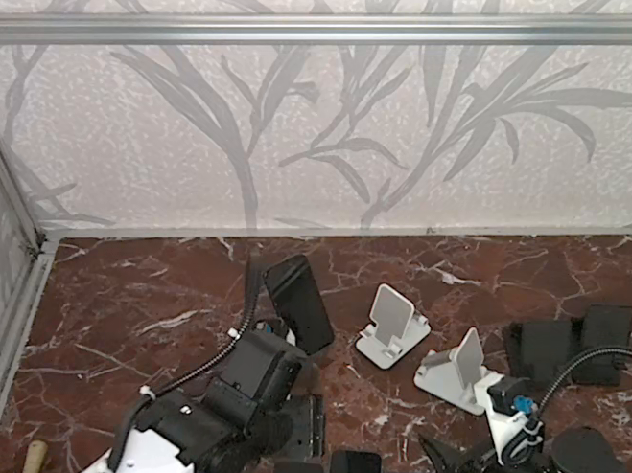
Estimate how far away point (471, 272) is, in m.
1.20
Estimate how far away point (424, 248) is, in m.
1.24
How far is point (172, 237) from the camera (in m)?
1.25
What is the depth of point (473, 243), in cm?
124.0
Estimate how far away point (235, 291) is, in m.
1.18
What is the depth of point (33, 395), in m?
1.04
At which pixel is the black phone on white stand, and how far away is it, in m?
(357, 467), 0.970 m
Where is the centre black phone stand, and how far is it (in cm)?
(537, 349), 100.5 cm
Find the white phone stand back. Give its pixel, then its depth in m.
(395, 327), 1.036 m
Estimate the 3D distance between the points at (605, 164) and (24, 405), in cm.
100.2
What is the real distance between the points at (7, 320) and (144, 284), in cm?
24.4
